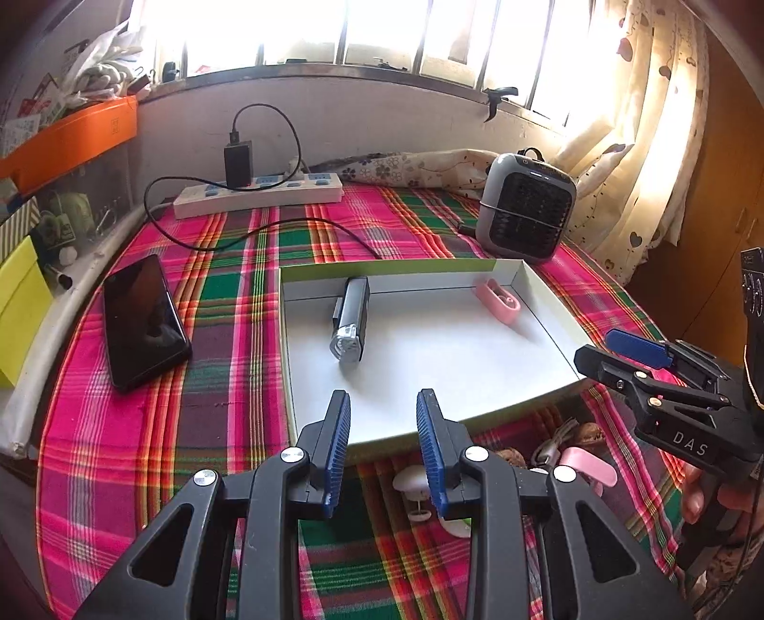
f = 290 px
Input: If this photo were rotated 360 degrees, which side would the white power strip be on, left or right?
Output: Left
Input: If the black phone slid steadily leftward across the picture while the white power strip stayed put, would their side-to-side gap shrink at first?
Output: No
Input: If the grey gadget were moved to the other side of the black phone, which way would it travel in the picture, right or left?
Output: Left
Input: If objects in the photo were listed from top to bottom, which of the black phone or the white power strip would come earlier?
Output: The white power strip
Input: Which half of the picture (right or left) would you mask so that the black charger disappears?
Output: Left
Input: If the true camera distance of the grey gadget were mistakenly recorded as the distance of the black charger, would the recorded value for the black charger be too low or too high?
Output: Too low
